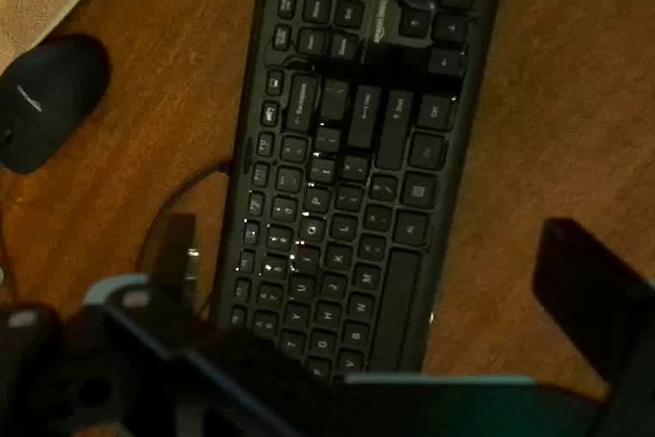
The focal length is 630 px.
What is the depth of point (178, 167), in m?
0.42
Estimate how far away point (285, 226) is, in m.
0.39
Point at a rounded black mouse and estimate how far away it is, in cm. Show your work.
Pixel: (44, 103)
Opposite edges: (9, 65), (77, 128)
Apparent size = √((77 − 9)² + (128 − 65)²) = 93 px
Physical size ≈ 6.0 cm
Distance from the camera = focal length × physical size / apparent size = 630 × 6.0 / 93 = 40.6 cm
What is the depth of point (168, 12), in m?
0.41
